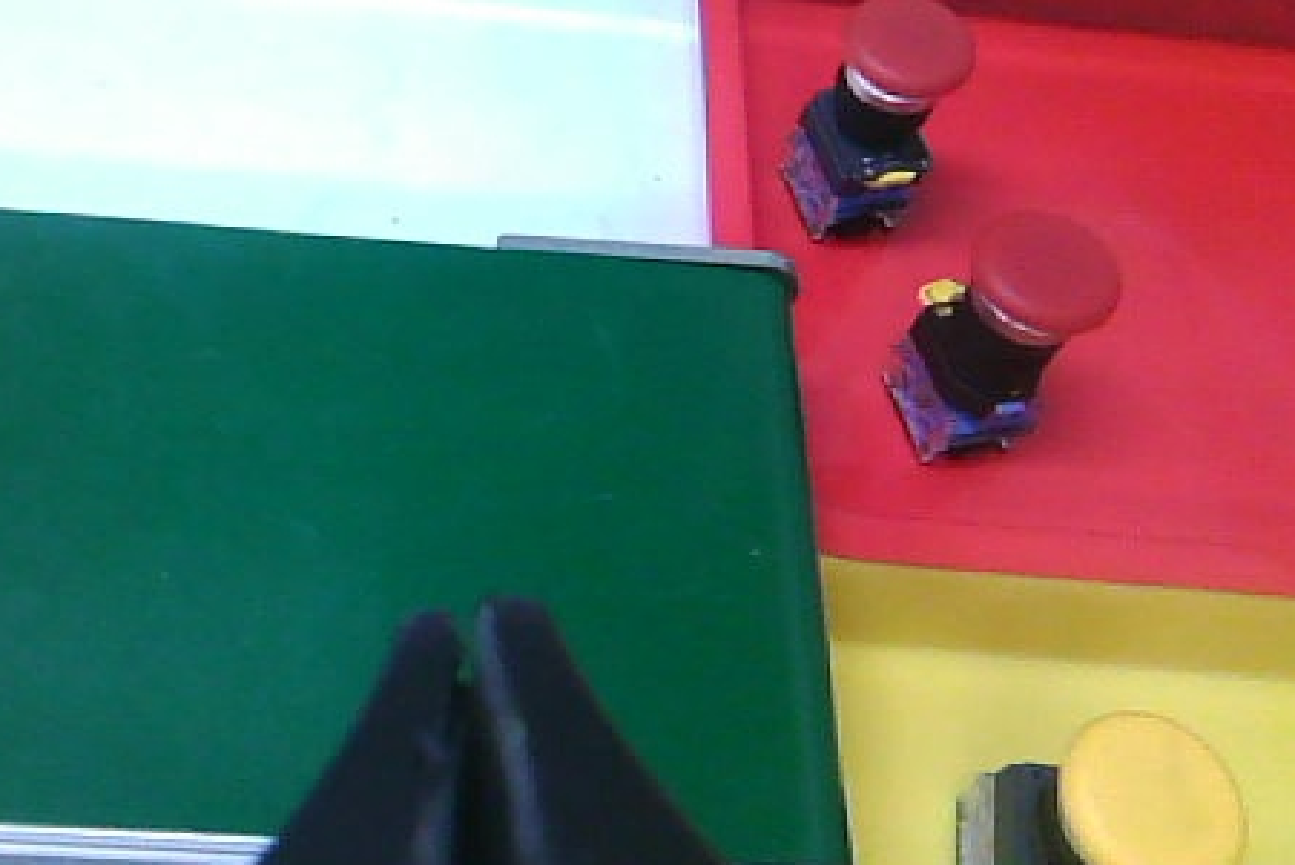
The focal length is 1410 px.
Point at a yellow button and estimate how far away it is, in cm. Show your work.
Pixel: (1152, 811)
Edge pixels: (1060, 806), (1241, 806)
Apparent span = 1241 - 1060 = 181 px
Real span: about 3.7 cm
Depth = focal length * real span / apparent span = 1410 * 3.7 / 181 = 28.8 cm
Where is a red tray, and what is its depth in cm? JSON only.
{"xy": [1178, 90], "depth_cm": 50.3}
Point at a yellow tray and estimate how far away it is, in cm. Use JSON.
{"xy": [969, 673], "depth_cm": 37.9}
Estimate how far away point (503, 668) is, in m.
0.099
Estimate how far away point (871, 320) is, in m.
0.437
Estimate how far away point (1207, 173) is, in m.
0.483
